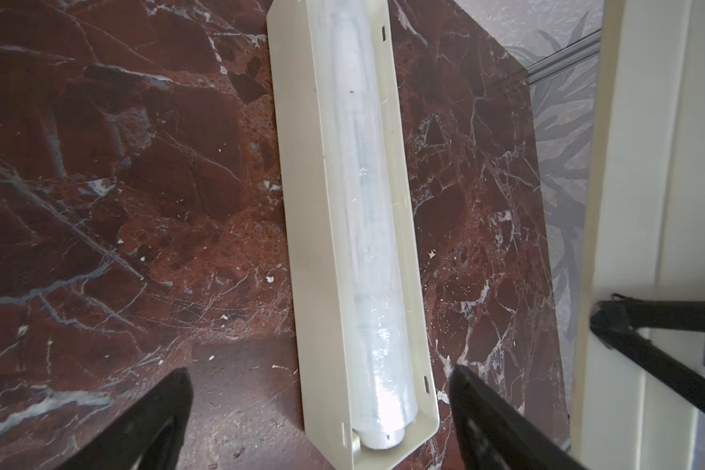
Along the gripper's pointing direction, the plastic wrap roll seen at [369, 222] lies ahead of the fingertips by 10.3 centimetres.
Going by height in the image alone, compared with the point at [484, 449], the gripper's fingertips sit higher.
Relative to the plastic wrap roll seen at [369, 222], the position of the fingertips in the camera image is lower.
